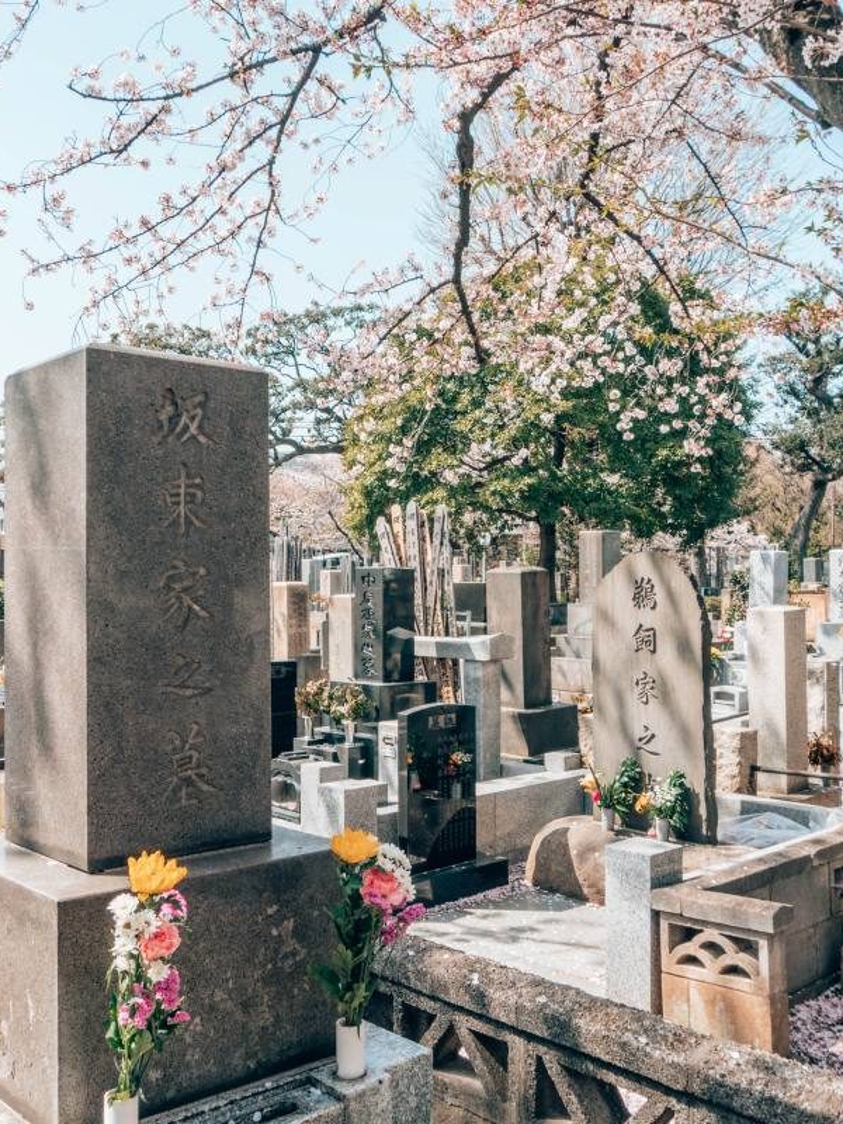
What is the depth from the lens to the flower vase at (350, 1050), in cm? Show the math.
Edges: (351, 1024), (350, 1081)
Real size across the line of sight: about 16.2 cm
Size in the image = sqrt((351 - 350)^2 + (1081 - 1024)^2) = 57 px
Focal length: about 1000 px
Depth = focal length * real size / size in the image = 1000 * 16.2 / 57 = 284.2 cm
